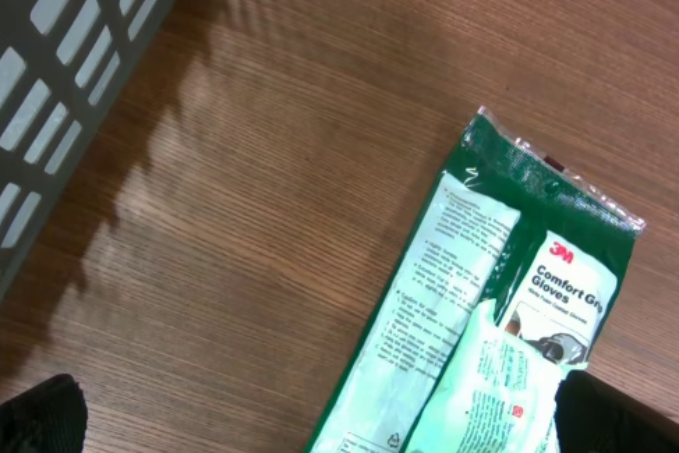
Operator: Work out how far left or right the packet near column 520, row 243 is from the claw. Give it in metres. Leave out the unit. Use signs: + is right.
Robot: 0.118
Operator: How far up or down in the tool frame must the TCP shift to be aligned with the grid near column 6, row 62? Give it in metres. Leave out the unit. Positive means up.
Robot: 0.061
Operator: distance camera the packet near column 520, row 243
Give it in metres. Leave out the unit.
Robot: 0.268
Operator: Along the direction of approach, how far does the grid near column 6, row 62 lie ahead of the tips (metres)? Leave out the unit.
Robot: 0.073
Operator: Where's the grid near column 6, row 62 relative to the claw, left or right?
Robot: left
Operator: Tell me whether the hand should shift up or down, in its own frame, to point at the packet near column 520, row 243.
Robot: down
